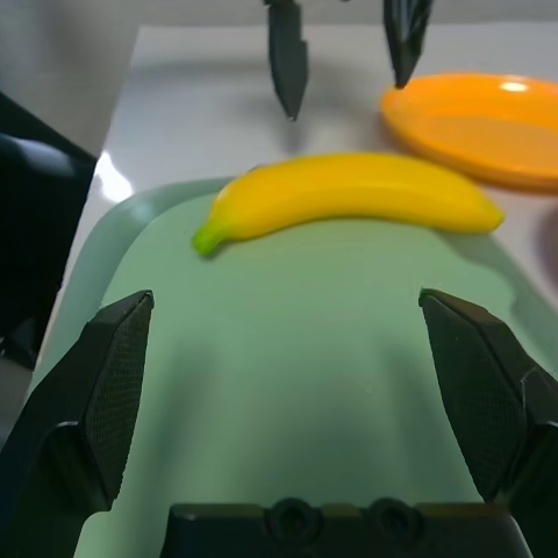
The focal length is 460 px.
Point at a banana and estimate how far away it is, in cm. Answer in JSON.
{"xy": [277, 197], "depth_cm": 23.7}
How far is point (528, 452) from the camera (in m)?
0.079
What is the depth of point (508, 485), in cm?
8.4
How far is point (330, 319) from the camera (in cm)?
19.7
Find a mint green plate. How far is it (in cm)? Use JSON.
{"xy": [291, 380], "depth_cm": 17.2}
